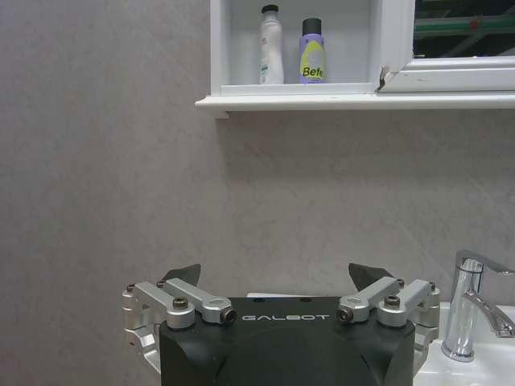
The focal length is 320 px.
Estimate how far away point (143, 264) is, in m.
0.709
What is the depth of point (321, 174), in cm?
63.4
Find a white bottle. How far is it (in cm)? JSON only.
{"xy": [272, 72], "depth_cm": 56.9}
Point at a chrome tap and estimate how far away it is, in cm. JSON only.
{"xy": [471, 263], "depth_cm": 52.1}
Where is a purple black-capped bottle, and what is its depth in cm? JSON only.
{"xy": [311, 52], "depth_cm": 55.3}
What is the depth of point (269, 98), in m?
0.516
